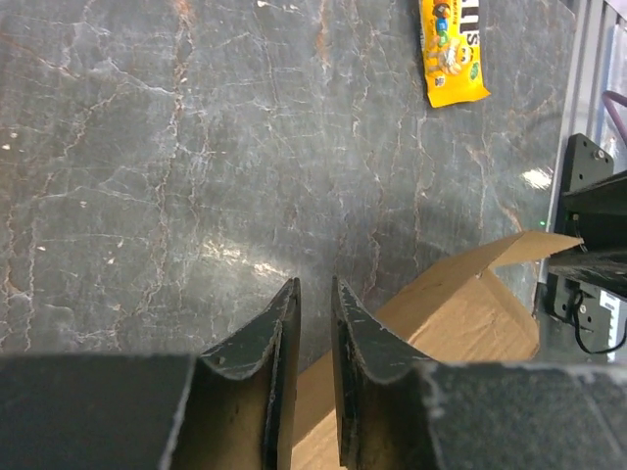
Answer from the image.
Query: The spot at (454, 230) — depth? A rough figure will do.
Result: 32 centimeters
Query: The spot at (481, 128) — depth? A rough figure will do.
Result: 35 centimeters
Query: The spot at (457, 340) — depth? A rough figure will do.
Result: 19 centimeters
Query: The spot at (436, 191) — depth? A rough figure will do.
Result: 32 centimeters
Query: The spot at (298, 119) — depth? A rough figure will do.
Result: 27 centimeters
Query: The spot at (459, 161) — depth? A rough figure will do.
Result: 34 centimeters
